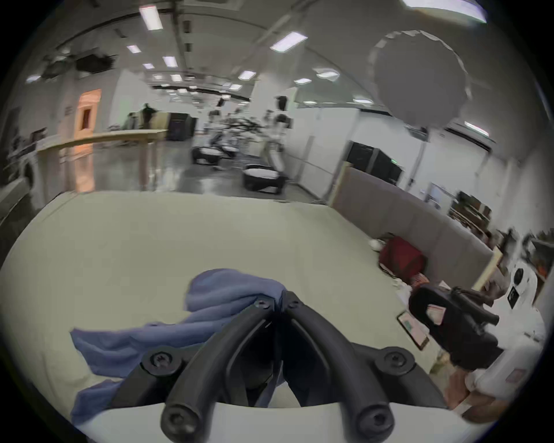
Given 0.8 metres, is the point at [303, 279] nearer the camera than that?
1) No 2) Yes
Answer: 2) Yes
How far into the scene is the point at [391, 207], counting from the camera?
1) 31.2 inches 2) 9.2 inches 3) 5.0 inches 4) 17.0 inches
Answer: 1) 31.2 inches
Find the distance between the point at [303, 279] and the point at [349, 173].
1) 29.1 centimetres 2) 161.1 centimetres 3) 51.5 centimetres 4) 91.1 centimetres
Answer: 4) 91.1 centimetres
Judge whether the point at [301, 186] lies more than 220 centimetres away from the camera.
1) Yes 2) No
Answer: 1) Yes
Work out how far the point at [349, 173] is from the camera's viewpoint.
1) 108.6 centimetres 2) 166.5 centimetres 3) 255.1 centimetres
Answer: 1) 108.6 centimetres
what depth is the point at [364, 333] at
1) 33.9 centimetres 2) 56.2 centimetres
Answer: 1) 33.9 centimetres
